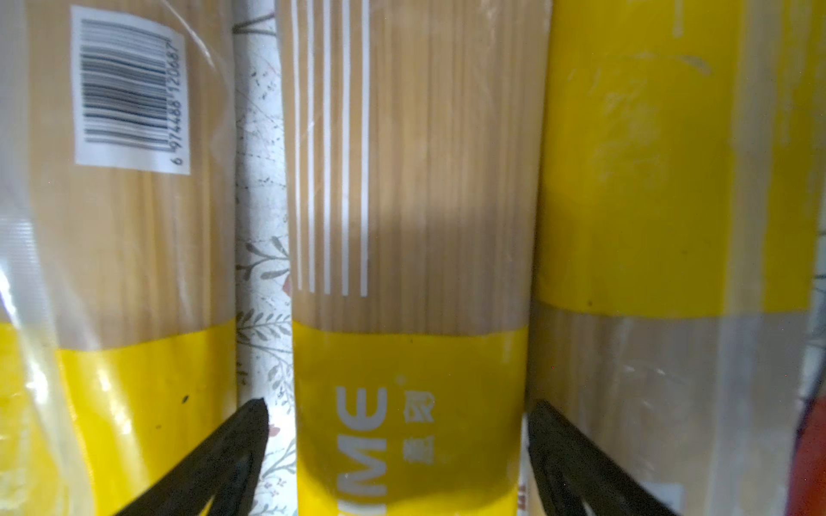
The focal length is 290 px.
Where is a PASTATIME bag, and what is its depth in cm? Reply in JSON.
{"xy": [406, 401], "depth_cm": 8.5}
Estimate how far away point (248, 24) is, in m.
0.105
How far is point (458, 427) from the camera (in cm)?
8.6
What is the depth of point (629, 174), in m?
0.080
